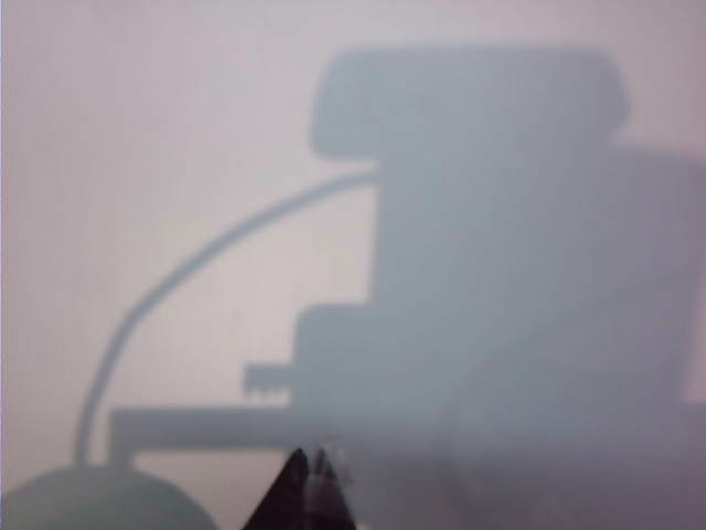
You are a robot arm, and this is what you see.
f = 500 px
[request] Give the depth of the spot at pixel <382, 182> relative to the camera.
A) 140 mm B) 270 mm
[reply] A
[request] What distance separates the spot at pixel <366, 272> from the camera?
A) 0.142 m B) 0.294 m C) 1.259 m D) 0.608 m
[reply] A
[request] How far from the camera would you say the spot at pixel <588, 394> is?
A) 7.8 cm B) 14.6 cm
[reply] B
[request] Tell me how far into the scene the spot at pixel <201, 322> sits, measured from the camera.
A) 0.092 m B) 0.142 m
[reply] B
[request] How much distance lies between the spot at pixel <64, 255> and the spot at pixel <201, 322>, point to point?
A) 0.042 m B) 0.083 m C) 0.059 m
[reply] A
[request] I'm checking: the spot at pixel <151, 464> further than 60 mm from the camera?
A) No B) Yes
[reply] B
